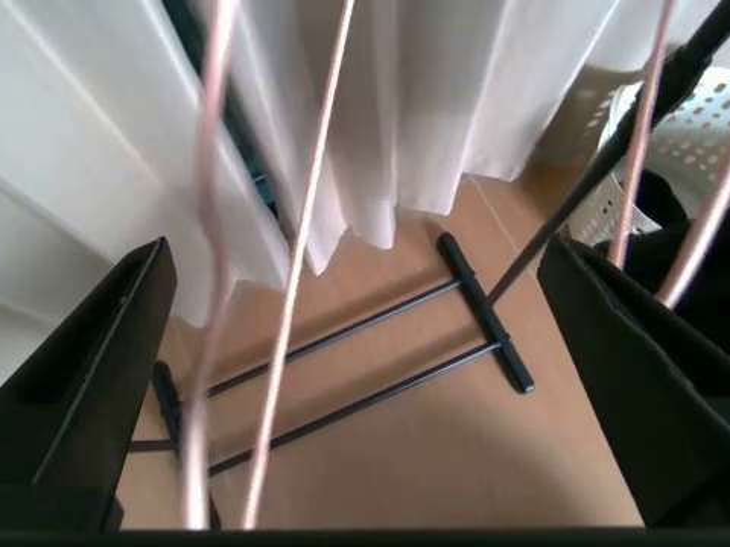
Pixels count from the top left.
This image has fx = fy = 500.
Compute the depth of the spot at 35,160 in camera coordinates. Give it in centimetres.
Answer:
roughly 55.7 cm
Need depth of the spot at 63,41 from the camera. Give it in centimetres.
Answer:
roughly 44.3 cm
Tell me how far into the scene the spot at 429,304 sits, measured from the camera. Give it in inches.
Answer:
roughly 45.1 in
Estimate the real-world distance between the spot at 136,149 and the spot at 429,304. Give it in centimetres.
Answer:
roughly 72.9 cm
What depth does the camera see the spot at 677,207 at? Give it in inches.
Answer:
roughly 45.2 in
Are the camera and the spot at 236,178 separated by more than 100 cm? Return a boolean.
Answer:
false
